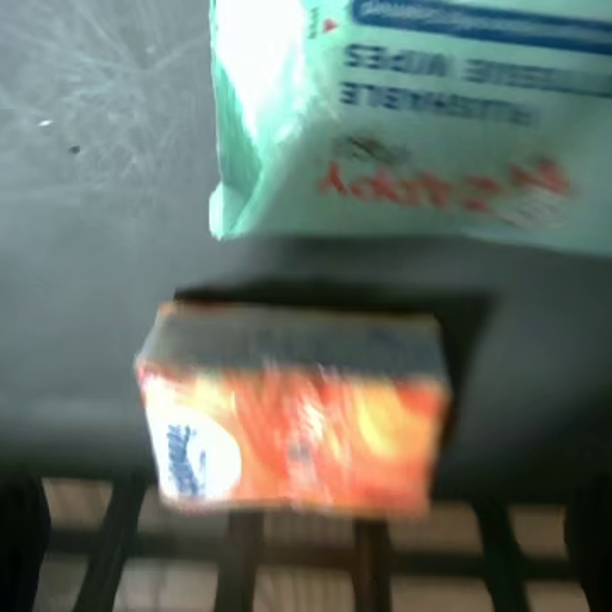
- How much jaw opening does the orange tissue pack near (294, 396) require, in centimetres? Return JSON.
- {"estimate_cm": 7}
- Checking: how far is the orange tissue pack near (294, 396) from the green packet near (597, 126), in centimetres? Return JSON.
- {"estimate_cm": 8}
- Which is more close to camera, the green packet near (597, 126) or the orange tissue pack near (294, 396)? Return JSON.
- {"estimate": "green packet"}
